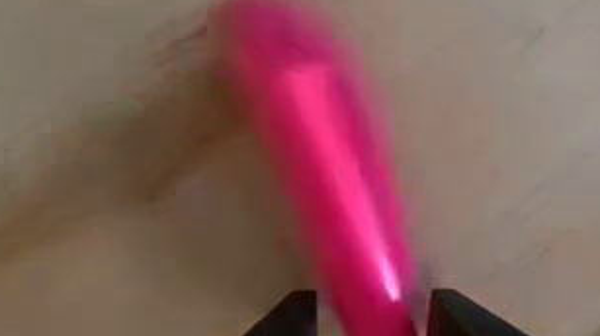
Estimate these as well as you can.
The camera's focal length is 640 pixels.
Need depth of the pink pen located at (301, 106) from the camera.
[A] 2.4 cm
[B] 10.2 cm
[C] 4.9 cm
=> B
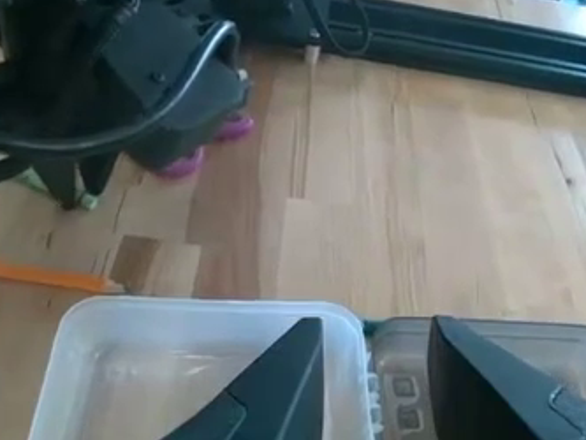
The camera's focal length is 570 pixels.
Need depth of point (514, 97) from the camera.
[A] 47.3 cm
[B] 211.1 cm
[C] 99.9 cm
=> A
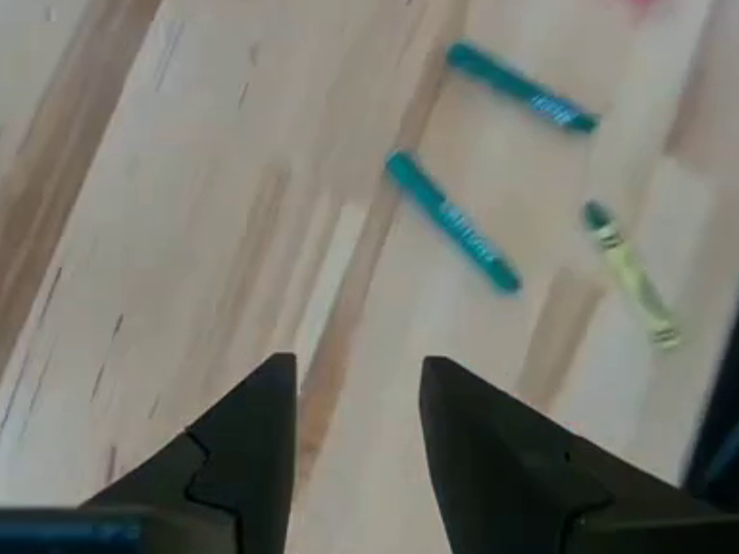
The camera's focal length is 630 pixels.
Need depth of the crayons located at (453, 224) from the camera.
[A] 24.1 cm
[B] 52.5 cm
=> A
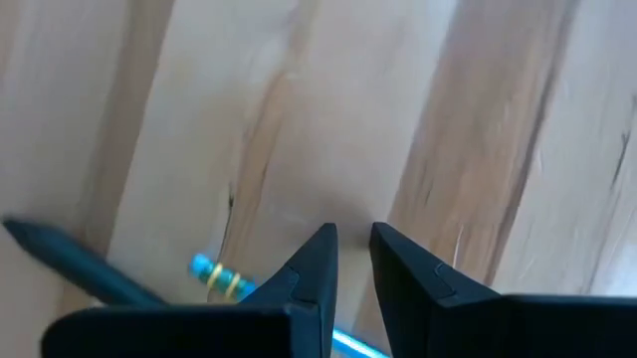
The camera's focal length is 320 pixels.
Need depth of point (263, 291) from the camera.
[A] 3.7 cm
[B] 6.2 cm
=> B
